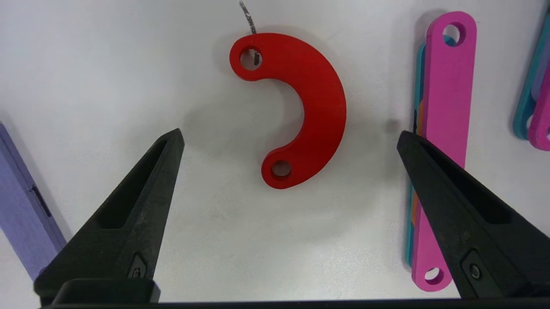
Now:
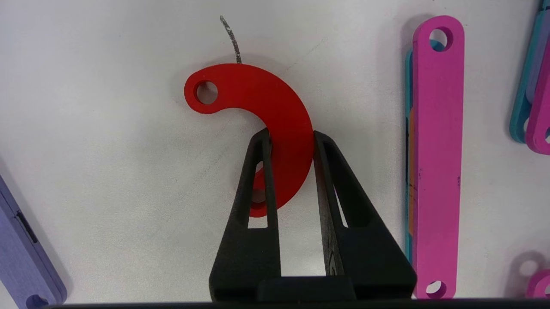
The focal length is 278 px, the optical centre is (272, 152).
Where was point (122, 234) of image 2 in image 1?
hidden
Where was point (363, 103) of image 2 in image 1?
[374, 93]
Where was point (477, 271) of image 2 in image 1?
hidden
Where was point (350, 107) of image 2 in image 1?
[362, 97]
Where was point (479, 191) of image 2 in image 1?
hidden
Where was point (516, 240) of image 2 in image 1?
hidden
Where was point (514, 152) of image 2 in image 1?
[516, 148]
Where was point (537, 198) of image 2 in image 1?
[536, 194]
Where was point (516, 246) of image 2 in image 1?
hidden
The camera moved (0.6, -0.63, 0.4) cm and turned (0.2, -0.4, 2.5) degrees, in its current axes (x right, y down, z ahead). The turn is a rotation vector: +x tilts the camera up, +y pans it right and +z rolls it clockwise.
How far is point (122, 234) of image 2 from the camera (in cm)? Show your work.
Same point in image 1: hidden, so can't triangulate
Estimated depth ≈ 12.2 cm
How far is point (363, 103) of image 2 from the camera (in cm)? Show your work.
Same point in image 1: (374, 93)
Lens distortion: small
With the camera's turn undone = (374, 93) rotated by (-0.2, 0.4, -2.5) degrees = (373, 89)
Shift in y = 89 - 103 = -14 px
Pixels from centre = 89 - 152 = -63 px
Depth = (focal length · move down - pixels from centre · move ahead) / shift = (278 · (-0.63) - (-63) · 0.4) / (-14) = (-175.14 - (-25.2)) / (-14) = -149.94 / (-14) = 10.7 cm
